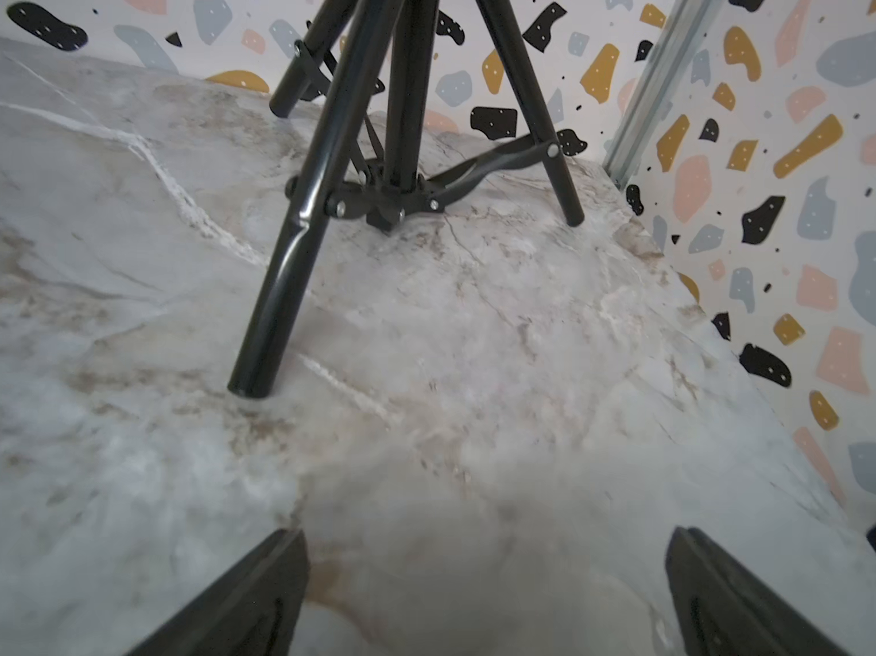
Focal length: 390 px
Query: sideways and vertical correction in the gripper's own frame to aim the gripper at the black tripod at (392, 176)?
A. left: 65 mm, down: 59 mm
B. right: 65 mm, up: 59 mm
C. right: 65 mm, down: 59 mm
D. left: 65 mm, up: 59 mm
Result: D
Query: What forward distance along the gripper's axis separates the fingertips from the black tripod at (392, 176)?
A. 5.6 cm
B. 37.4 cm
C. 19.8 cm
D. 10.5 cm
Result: C
